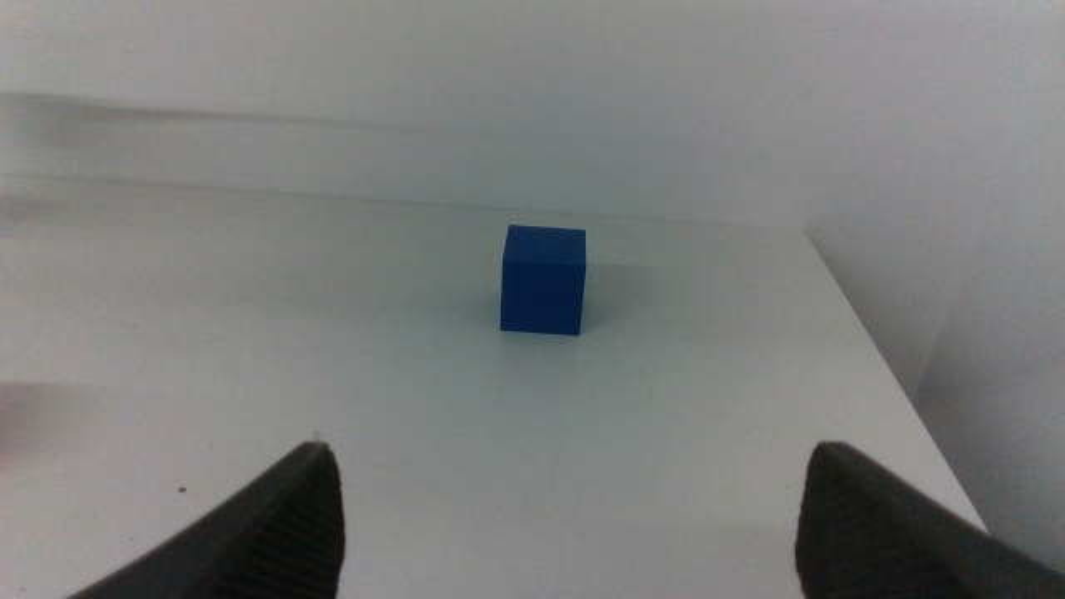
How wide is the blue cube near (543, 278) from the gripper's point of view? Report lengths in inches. roughly 2.0 in
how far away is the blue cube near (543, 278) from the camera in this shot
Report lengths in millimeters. roughly 456 mm
